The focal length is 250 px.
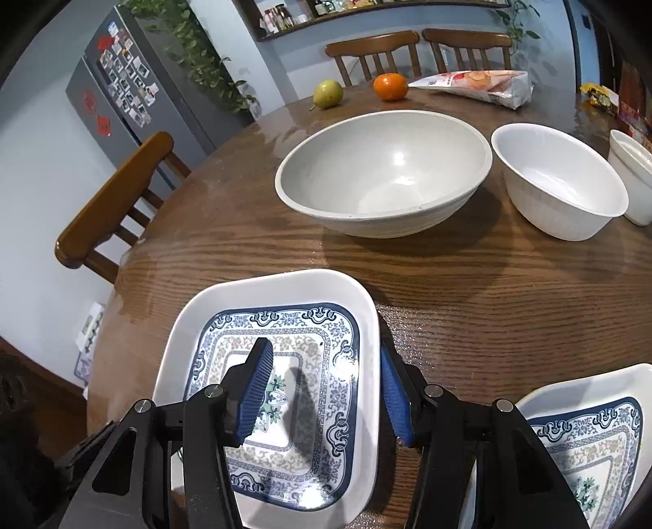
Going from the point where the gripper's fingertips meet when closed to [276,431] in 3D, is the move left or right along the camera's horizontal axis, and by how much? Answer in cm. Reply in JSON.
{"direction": "left", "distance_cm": 2.6}

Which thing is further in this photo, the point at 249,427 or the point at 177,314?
the point at 177,314

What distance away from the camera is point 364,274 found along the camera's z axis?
15.6 cm

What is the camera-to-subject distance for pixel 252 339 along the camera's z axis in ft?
0.500

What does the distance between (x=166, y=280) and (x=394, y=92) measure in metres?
0.428

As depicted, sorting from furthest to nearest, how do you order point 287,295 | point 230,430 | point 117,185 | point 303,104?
point 303,104, point 117,185, point 287,295, point 230,430

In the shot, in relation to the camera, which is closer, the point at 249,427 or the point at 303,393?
the point at 249,427

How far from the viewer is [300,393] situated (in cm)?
12.3

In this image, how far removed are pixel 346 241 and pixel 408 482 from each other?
0.155 meters

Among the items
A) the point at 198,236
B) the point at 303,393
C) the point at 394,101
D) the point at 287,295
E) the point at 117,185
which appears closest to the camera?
the point at 303,393

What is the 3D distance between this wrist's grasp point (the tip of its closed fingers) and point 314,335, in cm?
1.3

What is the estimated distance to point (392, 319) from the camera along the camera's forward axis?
5.21 inches

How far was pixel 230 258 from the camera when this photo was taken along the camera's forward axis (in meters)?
0.216

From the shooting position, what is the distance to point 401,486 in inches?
3.15

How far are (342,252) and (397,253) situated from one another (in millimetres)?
38

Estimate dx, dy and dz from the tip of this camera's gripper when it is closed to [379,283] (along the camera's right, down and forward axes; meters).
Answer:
(0.033, -0.034, 0.019)

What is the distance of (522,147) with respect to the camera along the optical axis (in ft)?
0.433

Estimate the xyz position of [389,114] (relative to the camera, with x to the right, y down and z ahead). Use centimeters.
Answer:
(5.4, -13.4, 17.0)

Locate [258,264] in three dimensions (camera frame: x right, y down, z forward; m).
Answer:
(-0.052, -0.011, 0.196)

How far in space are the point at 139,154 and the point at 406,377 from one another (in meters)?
0.680

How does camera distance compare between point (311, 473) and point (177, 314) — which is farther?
point (177, 314)

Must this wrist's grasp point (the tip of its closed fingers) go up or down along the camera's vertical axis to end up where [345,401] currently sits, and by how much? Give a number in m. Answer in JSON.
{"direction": "down", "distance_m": 0.024}

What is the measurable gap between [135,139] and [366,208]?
4.926 ft

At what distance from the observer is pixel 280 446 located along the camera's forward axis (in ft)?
0.353

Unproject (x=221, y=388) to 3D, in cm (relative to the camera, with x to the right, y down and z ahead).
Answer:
(-3.6, 3.9, 7.7)

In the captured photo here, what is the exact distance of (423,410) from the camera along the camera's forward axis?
7.0 centimetres

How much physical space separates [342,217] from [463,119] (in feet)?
0.932
